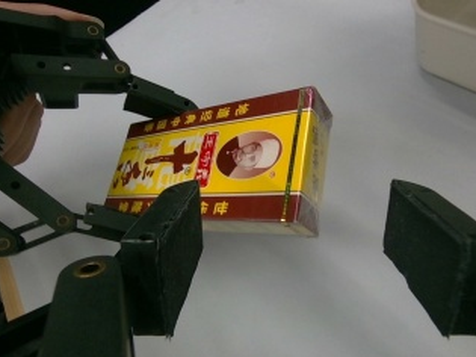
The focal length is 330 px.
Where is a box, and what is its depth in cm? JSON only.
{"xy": [247, 145], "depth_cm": 14.1}
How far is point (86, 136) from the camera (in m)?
0.309
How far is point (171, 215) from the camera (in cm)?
7.6
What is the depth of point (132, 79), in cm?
16.6
